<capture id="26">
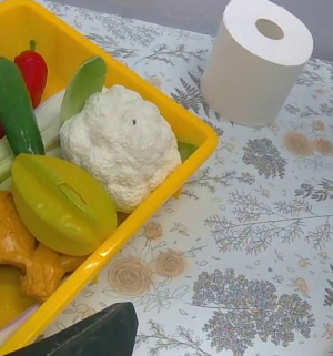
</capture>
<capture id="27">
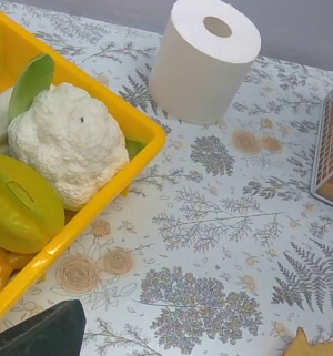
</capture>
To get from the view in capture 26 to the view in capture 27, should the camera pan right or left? Right
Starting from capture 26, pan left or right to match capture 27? Right
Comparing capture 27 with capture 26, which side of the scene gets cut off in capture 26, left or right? Right
